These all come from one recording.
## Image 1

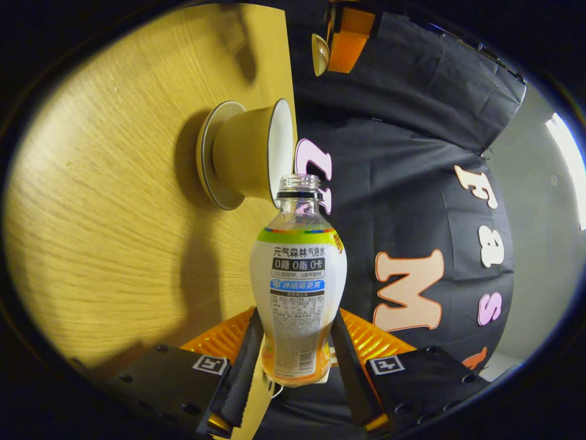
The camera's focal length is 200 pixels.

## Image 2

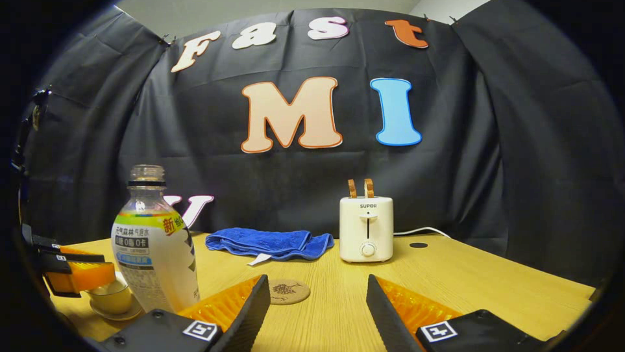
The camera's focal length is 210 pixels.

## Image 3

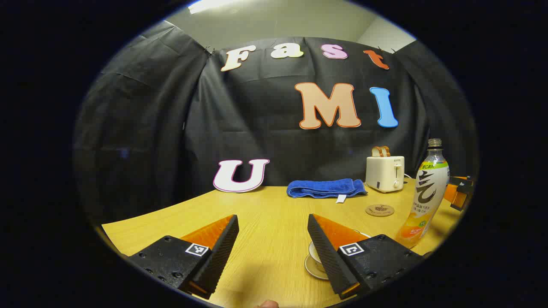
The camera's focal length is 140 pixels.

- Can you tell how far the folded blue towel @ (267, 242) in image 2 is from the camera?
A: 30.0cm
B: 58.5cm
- B
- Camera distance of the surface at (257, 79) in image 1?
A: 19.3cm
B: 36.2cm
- A
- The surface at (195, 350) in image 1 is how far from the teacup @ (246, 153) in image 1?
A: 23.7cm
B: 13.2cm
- B
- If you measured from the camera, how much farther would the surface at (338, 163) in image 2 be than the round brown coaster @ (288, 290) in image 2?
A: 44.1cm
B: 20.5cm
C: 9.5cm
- A
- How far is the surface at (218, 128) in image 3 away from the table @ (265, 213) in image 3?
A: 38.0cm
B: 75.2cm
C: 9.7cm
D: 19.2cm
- B
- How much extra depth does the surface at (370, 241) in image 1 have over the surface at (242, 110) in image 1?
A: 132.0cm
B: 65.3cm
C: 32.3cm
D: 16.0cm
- B
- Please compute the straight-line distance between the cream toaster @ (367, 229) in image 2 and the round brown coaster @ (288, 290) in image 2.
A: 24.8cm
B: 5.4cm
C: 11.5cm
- A
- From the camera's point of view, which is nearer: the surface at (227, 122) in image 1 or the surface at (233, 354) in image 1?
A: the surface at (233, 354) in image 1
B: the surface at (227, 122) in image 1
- A
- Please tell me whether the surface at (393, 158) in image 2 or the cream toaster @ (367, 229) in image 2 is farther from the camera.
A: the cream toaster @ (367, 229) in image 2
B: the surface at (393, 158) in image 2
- B
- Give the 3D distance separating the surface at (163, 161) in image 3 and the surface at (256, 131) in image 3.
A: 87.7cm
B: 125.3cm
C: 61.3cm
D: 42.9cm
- C
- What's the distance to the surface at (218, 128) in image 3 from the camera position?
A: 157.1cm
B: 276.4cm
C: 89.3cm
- C
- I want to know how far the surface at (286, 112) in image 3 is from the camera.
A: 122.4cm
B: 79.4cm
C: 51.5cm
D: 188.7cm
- B
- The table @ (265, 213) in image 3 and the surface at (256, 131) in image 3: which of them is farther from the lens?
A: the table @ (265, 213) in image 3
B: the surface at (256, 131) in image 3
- B
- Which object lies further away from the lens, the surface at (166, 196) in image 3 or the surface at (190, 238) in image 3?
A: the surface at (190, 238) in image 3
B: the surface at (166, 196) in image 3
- B
